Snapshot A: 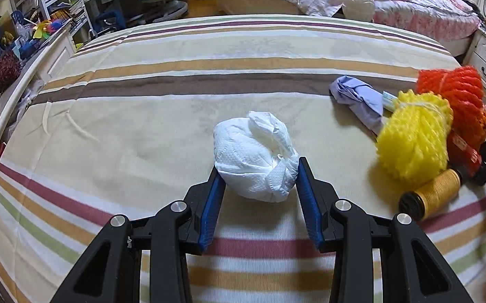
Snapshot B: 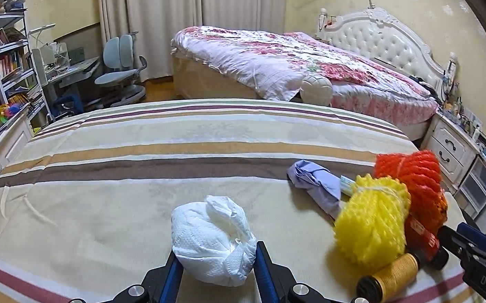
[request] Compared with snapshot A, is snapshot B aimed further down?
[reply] No
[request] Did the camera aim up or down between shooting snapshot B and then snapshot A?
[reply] Down
